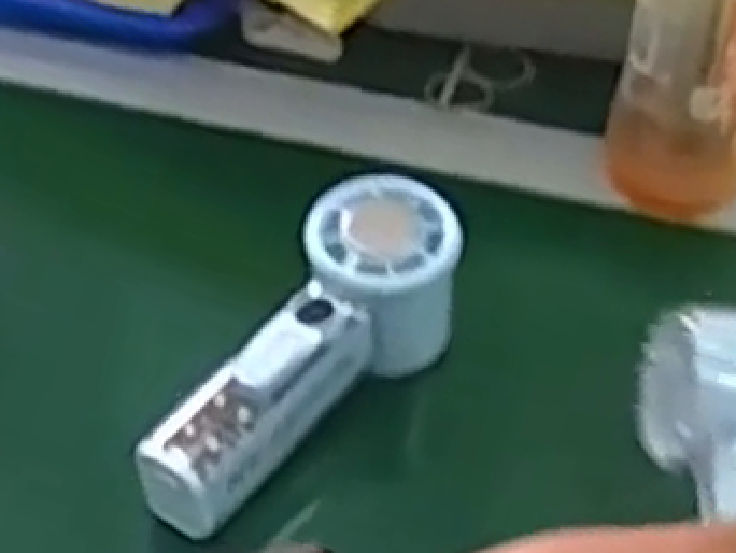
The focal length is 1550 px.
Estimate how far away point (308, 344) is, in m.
0.560
